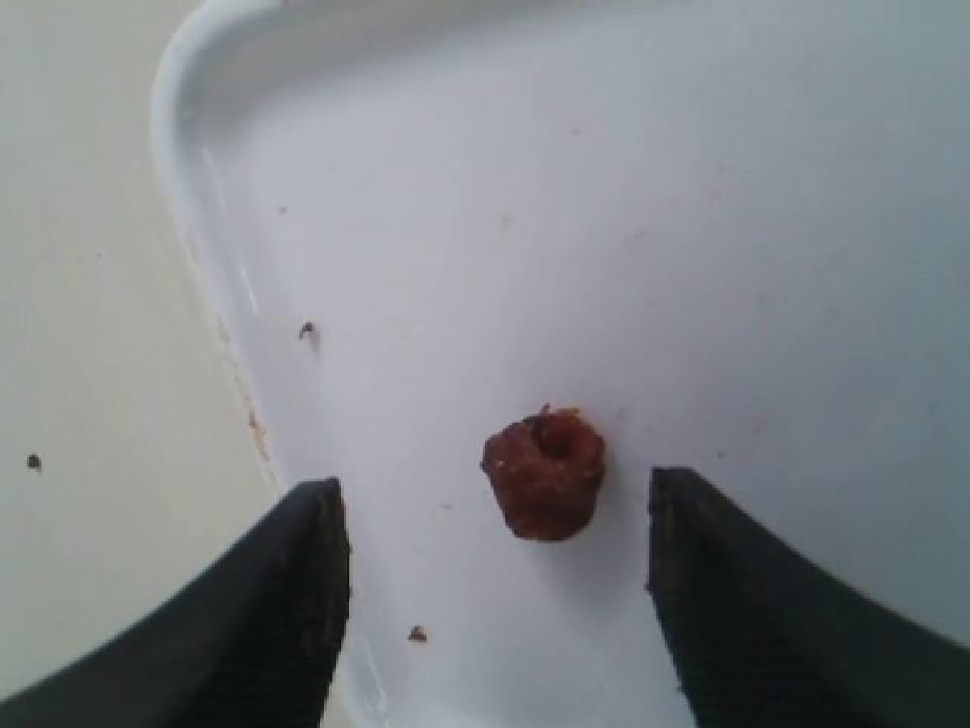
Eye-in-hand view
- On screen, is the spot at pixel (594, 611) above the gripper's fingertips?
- no
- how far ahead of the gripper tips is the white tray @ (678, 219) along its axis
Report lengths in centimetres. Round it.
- 3 centimetres
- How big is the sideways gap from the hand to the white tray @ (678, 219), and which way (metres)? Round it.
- 0.03 metres to the right
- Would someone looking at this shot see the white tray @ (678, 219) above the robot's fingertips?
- yes
